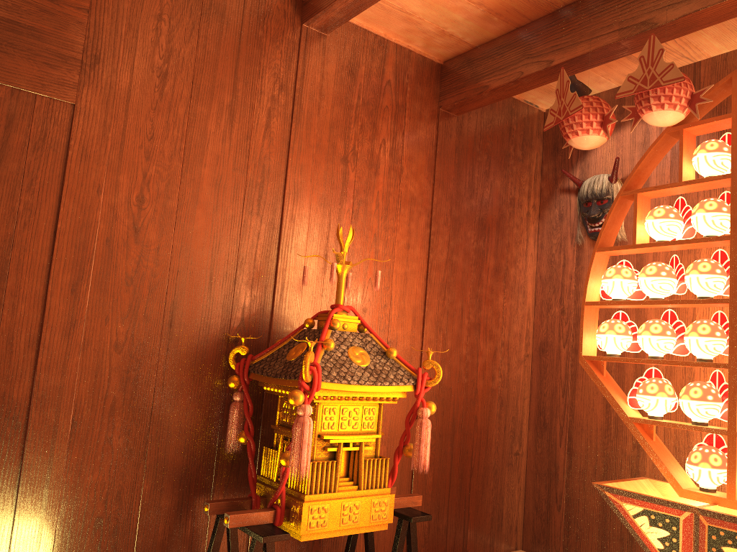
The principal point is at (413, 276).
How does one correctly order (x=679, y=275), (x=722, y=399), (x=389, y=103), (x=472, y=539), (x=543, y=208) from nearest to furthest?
1. (x=722, y=399)
2. (x=679, y=275)
3. (x=389, y=103)
4. (x=472, y=539)
5. (x=543, y=208)

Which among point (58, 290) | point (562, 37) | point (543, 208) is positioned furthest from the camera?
point (543, 208)

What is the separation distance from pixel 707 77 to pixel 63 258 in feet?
9.32

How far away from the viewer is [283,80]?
2671 millimetres

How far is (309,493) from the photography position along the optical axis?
2115mm

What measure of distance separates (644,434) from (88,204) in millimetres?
2136

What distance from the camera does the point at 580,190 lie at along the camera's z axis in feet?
11.2

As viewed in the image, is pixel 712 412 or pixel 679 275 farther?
pixel 679 275

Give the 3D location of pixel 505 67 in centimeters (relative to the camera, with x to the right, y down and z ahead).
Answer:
(42, -95, 289)

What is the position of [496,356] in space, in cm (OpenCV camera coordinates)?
(45, 43, 341)

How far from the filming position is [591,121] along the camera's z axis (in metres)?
2.39

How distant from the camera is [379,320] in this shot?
2.93 metres

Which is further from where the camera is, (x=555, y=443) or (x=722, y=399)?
(x=555, y=443)

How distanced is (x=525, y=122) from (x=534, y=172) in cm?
29

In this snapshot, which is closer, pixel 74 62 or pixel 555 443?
pixel 74 62

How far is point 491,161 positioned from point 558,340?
1040 mm

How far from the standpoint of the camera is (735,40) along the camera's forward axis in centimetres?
284

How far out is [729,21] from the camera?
8.82 feet

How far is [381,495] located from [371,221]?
1.23 m

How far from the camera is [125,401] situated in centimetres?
222

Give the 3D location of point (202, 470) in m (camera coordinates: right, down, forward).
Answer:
(-0.79, 0.73, 2.38)

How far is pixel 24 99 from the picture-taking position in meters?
2.07

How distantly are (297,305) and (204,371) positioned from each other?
46 cm
